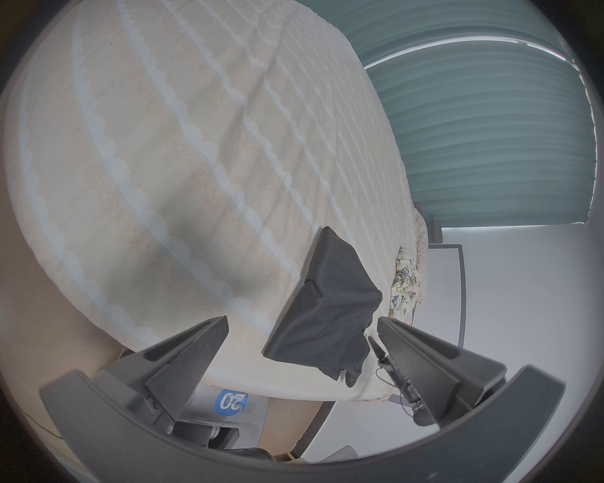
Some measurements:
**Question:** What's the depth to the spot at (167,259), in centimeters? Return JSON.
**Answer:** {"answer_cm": 10.9}

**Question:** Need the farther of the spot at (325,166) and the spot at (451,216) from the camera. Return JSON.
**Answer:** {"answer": "spot at (451,216)"}

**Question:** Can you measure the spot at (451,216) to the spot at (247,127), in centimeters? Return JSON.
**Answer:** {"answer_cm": 218.9}

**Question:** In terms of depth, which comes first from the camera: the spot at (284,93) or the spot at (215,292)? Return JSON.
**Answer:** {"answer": "spot at (215,292)"}

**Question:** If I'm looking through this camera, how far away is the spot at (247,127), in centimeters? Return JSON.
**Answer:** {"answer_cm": 16.2}

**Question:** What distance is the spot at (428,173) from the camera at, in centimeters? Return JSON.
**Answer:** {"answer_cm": 126.4}

